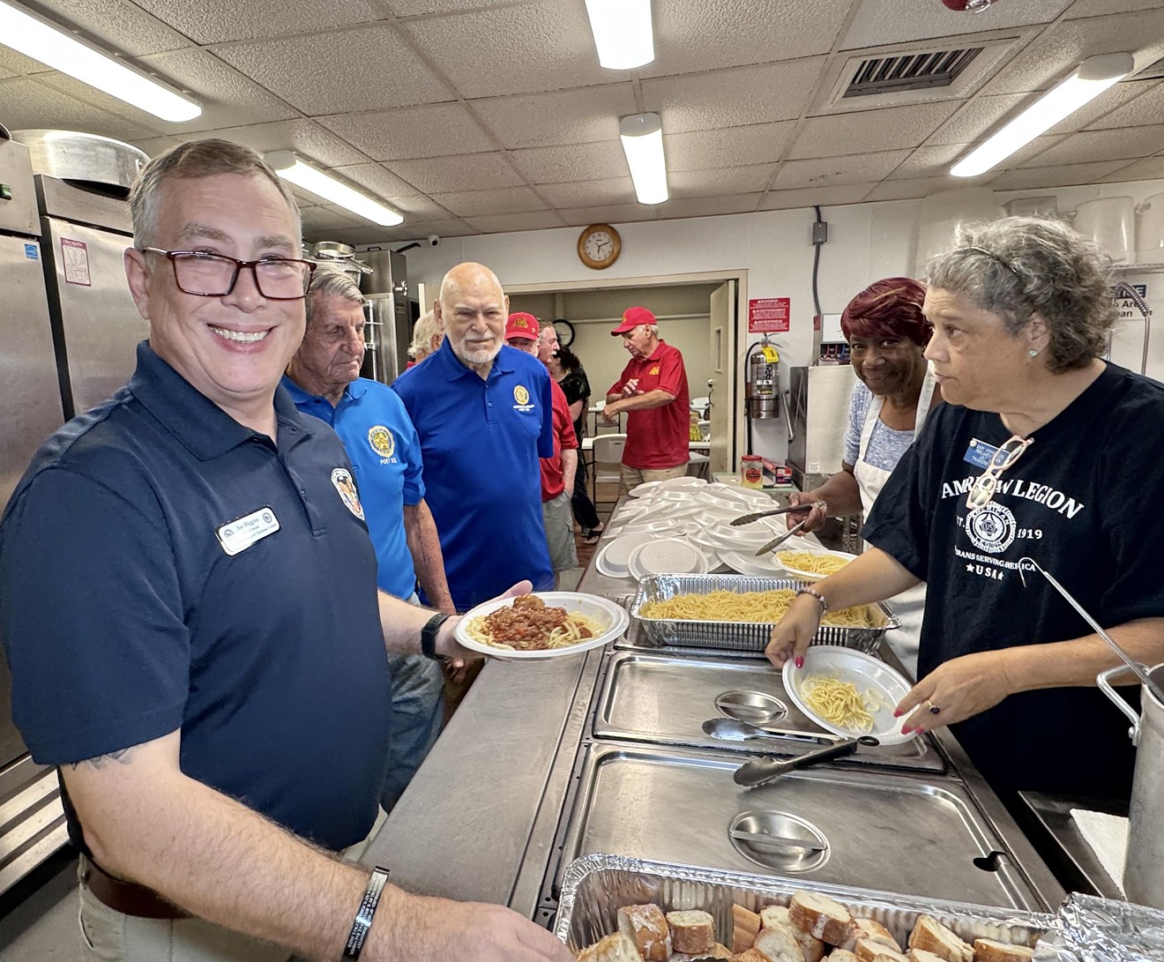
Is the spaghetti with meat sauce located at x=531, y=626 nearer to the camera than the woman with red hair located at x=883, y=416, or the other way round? The spaghetti with meat sauce.
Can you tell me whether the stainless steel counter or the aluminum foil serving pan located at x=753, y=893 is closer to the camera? The aluminum foil serving pan.
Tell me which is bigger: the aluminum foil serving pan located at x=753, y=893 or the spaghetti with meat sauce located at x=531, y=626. The aluminum foil serving pan.
